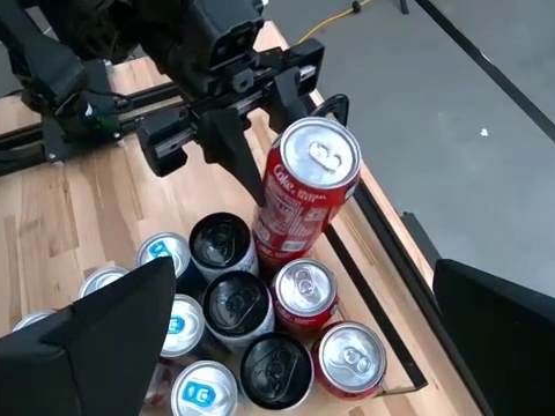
Would moving the blue can seen at (164, 244) leftward in the camera view bring it horizontally closer to the red can seen at (303, 284)? Return JSON. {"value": "no"}
Which horizontal direction in the camera image points from the lid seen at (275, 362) toward the blue can seen at (164, 244): right or left? Return JSON. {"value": "left"}
